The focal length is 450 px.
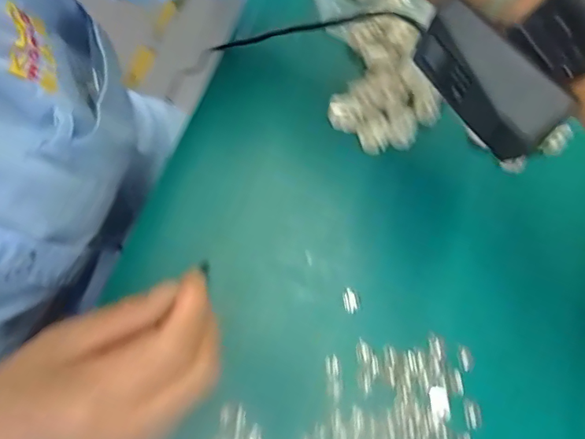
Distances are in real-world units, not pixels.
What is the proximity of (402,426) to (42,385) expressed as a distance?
0.186 metres

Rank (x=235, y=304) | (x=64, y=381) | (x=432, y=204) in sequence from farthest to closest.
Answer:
(x=432, y=204)
(x=235, y=304)
(x=64, y=381)

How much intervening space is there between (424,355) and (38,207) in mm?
229

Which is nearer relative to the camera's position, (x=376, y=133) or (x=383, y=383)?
(x=383, y=383)

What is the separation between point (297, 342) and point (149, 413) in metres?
0.099

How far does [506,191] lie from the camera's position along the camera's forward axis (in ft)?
1.024

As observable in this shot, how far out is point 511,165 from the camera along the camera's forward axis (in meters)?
0.310

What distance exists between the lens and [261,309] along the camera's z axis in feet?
0.910

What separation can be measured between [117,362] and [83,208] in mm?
108

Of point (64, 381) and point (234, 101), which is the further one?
point (234, 101)

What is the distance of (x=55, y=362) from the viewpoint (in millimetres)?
200

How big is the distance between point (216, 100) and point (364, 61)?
0.115 meters

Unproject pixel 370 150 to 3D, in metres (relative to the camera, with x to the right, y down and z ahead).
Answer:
(0.054, -0.048, 0.312)

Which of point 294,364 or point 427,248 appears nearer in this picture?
point 294,364

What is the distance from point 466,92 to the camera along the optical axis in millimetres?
178

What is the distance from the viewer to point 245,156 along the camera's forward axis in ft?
1.101

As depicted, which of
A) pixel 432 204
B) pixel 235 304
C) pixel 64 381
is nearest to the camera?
pixel 64 381

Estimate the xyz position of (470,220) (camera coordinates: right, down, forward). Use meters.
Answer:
(0.123, 0.001, 0.310)

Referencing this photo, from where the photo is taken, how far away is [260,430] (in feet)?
0.840

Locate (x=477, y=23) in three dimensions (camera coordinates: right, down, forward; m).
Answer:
(0.076, -0.080, 0.180)

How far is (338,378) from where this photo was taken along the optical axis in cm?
26.7

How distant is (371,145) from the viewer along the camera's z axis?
310mm
